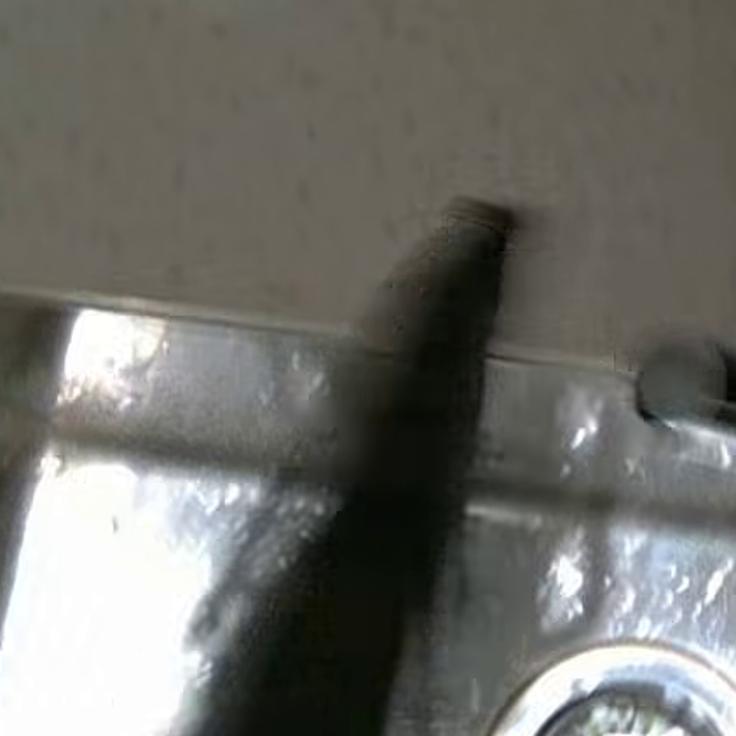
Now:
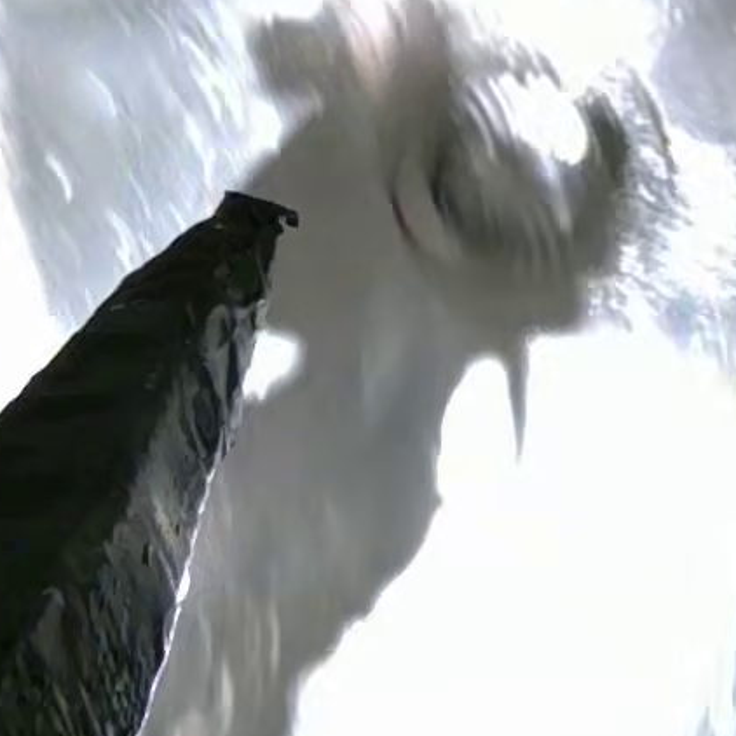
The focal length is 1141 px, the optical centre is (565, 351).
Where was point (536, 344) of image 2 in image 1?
out of view
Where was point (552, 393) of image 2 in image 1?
out of view
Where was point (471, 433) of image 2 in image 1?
out of view
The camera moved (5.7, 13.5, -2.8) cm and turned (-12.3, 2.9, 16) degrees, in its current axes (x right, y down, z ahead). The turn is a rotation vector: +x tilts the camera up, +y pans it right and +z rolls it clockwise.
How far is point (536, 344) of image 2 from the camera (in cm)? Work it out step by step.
Match in image 1: out of view, so can't triangulate
Depth by eye ≈ 47.3 cm
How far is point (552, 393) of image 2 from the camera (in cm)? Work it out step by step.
Match in image 1: out of view, so can't triangulate
Depth by eye ≈ 47.4 cm
